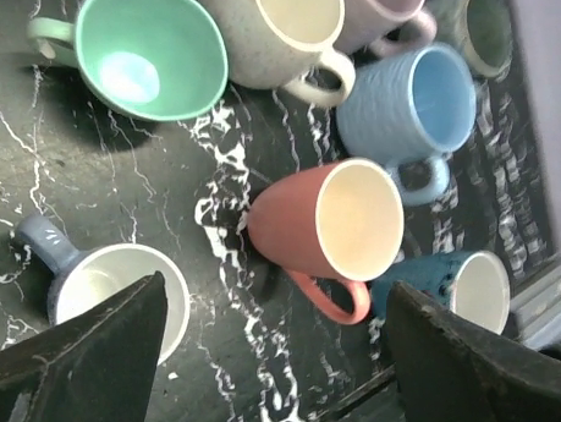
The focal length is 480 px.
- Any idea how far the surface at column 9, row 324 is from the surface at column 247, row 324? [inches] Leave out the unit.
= 6.7
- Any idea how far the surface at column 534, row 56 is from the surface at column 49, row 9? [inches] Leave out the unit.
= 24.7
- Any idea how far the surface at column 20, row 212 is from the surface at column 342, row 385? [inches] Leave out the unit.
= 12.2
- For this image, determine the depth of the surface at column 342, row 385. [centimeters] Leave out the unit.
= 44.1
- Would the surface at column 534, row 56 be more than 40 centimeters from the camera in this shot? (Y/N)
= Y
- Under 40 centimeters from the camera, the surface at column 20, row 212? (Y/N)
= Y
